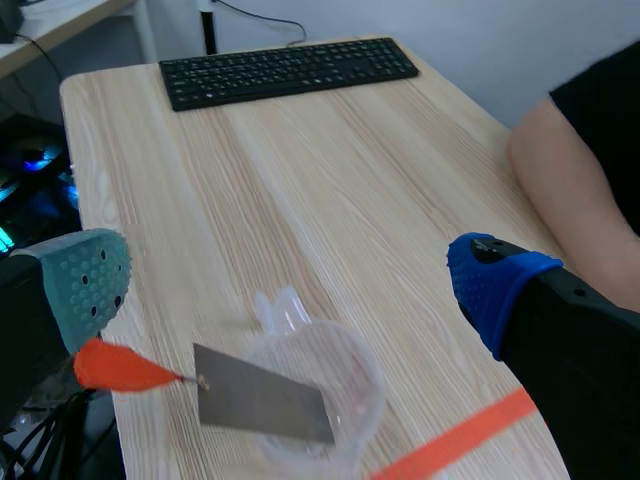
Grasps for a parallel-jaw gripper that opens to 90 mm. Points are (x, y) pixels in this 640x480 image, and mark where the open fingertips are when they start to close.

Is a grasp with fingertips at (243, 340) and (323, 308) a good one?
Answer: Yes

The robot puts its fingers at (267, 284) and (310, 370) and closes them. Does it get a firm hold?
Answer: Yes

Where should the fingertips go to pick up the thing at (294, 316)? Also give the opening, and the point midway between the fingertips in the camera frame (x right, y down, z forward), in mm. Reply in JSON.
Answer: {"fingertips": [[256, 334], [312, 314]], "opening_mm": 47, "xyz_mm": [-32, 68, 306]}

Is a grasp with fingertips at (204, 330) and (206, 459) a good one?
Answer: Yes

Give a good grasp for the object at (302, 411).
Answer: [[160, 417], [276, 339]]

